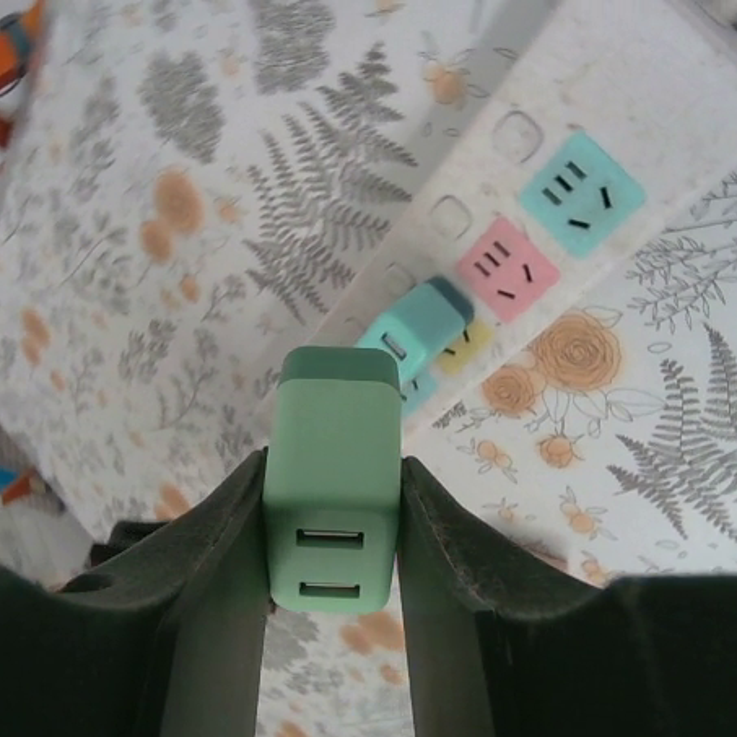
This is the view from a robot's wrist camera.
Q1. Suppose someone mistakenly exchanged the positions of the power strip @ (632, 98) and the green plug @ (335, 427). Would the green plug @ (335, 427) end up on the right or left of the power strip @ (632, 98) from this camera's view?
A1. right

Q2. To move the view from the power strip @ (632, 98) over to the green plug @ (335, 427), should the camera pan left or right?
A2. left

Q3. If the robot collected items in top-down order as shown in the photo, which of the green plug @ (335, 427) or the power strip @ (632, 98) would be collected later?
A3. the green plug

